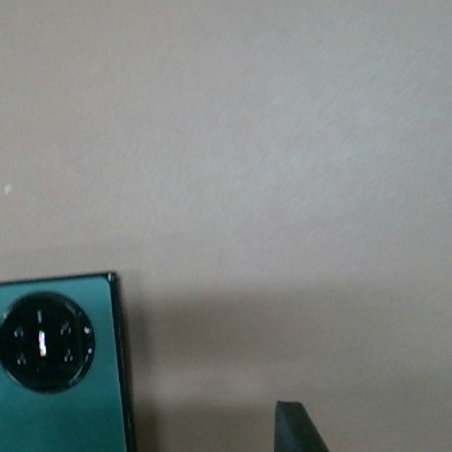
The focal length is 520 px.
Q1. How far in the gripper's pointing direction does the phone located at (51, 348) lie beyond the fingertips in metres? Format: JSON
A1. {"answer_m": 0.076}

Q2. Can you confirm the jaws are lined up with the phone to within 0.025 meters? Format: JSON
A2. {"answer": false}

